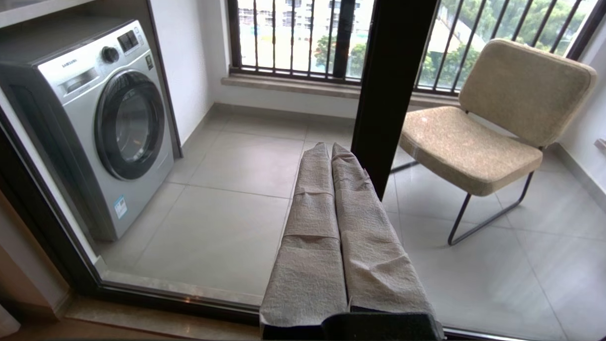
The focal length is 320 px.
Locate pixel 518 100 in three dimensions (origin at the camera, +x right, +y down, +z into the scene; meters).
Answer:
(1.044, -0.339, 1.562)

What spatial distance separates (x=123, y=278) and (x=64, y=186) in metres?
0.420

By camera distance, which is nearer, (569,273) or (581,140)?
(569,273)

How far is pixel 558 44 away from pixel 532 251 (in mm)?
1278

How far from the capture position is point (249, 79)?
221.1 cm

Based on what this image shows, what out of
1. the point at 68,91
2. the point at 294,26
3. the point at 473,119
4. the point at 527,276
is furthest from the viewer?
the point at 294,26

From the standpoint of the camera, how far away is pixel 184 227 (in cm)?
154.4

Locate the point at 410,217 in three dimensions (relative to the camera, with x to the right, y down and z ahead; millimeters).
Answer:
(549, 241, 1647)

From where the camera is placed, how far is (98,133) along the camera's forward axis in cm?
118.8

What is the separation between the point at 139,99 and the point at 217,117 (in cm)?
83.9

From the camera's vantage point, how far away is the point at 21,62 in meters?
0.972

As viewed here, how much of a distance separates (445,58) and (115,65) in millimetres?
1830

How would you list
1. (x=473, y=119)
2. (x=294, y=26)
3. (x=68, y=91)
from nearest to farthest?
(x=68, y=91) → (x=473, y=119) → (x=294, y=26)

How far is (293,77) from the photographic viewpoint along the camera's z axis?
2260mm

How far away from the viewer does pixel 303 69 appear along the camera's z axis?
223.7cm

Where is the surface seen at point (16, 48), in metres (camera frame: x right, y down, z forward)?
(-0.911, -0.387, 1.036)

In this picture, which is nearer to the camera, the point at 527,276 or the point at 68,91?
the point at 68,91

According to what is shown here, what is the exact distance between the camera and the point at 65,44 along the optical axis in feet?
3.568

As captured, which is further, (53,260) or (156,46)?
(156,46)

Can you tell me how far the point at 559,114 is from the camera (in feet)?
4.725

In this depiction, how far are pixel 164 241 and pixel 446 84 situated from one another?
1.933 metres

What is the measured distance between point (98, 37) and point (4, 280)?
872 mm

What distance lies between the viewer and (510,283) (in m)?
1.377
